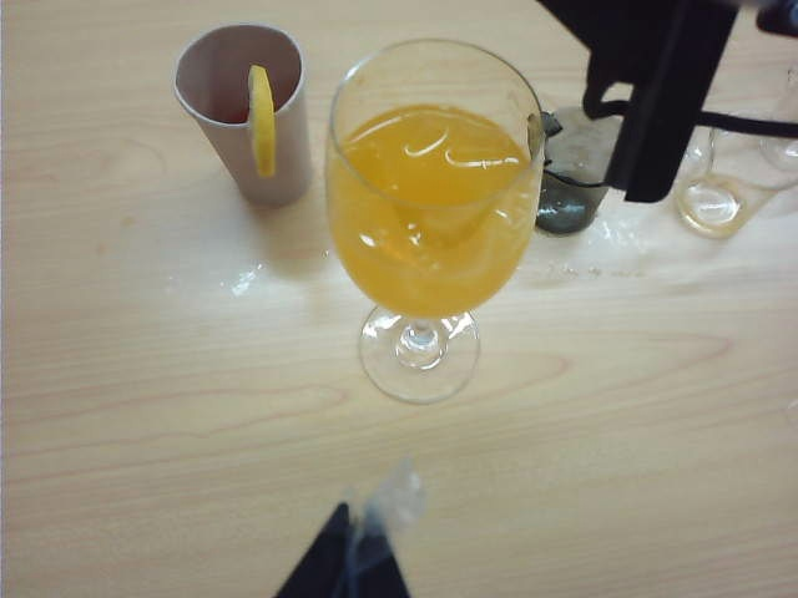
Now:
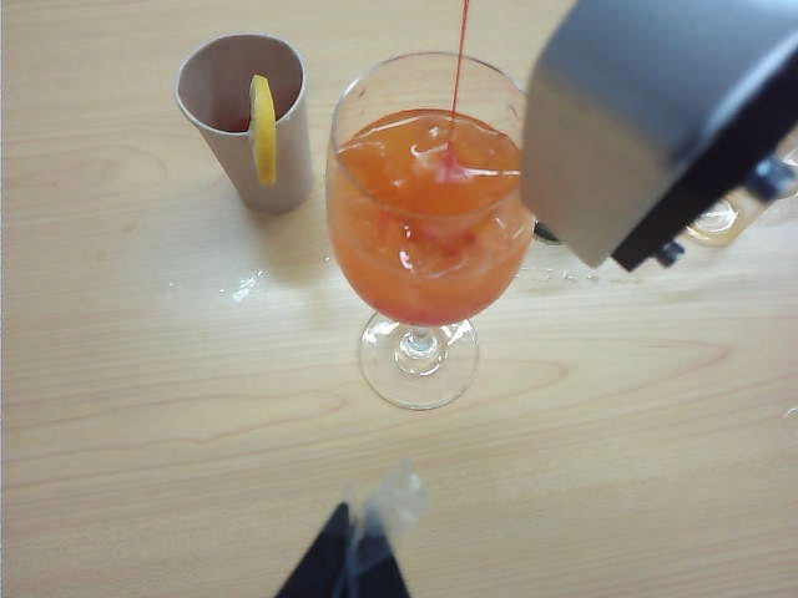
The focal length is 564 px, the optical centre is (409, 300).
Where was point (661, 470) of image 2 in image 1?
[663, 464]
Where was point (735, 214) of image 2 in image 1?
[737, 206]
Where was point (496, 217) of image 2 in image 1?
[497, 208]
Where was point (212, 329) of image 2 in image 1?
[212, 323]
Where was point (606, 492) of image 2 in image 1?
[608, 486]
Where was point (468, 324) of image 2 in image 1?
[469, 317]
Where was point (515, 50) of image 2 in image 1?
[517, 40]
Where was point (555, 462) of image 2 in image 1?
[557, 456]
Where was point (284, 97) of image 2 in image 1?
[283, 88]
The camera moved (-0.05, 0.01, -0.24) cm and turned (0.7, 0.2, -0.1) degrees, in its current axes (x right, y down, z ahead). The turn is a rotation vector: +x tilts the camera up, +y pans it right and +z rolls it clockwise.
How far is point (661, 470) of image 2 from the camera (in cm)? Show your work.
Same point in image 1: (663, 464)
Lens distortion: small
Corrected for the turn = (663, 464) rotated by (-0.7, -0.2, 0.1) degrees = (661, 472)
Parallax in y = 472 - 470 = 2 px, too small to triangulate
Estimated depth ~ 32.2 cm
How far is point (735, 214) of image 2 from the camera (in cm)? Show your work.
Same point in image 1: (737, 206)
Lens distortion: small
Corrected for the turn = (737, 206) rotated by (-0.7, -0.2, 0.1) degrees = (734, 214)
Parallax in x = 734 - 735 = -1 px, too small to triangulate
Estimated depth ~ 38.9 cm
